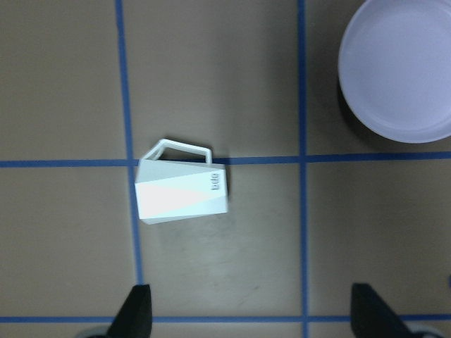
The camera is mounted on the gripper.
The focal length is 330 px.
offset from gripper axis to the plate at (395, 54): 0.204 m to the right; 0.178 m up
